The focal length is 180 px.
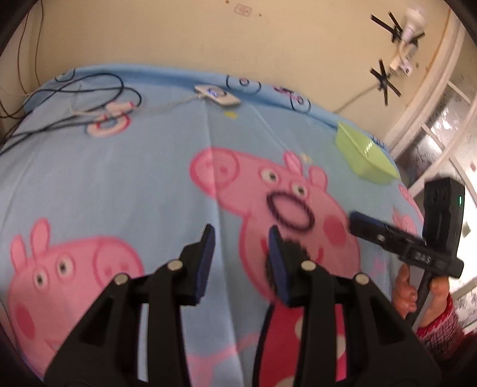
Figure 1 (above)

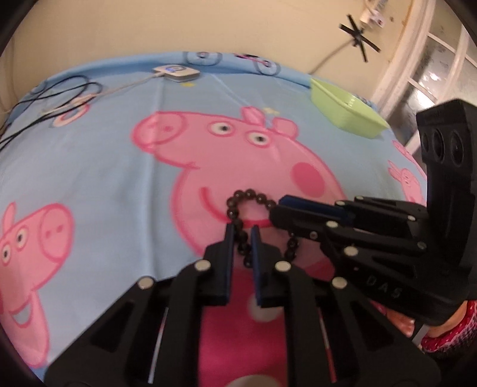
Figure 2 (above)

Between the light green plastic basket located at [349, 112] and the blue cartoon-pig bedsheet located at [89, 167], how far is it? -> about 15.1in
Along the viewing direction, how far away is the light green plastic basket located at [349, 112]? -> about 10.5in
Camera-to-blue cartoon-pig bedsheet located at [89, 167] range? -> about 5.1in
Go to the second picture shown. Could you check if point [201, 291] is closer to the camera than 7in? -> yes
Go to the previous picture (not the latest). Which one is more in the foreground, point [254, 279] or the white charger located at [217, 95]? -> point [254, 279]
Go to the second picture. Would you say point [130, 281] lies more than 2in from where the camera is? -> yes
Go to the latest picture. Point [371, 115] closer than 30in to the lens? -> yes
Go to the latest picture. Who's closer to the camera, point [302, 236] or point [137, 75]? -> point [302, 236]
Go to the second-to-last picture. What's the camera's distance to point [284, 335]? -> about 4.6in
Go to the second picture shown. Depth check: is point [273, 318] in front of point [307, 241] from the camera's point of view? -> yes
